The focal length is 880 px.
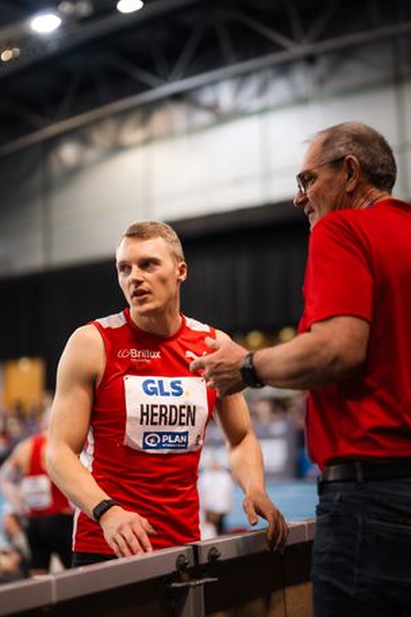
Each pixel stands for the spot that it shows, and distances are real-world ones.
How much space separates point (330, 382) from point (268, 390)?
18176 mm

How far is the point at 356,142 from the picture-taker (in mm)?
2010

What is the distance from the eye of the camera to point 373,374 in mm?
1834

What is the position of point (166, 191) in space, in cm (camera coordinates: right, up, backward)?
(-77, 233, -1753)

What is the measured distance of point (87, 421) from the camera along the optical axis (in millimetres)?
2636

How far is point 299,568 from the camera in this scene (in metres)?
2.45

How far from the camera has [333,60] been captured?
15.6m

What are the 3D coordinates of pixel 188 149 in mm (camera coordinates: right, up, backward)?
(-334, 3136, -17423)

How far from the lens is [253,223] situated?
16.1 metres

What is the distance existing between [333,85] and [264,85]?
4.80 ft

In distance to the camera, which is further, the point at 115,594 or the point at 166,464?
the point at 166,464

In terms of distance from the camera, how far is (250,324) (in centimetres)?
1654

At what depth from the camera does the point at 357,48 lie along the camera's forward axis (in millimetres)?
15437

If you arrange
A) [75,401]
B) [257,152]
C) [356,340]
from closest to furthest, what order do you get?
[356,340], [75,401], [257,152]

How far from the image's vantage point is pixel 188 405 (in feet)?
9.06

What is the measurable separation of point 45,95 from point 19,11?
4.20 meters

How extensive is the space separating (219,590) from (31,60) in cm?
1555

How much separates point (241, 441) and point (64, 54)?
15.3m

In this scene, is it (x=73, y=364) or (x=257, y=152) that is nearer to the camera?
(x=73, y=364)

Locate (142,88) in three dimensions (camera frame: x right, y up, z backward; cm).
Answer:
(-129, 452, -1817)

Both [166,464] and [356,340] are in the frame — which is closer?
[356,340]

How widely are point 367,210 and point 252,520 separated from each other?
3.47 ft

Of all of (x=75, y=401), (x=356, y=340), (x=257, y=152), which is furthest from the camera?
(x=257, y=152)
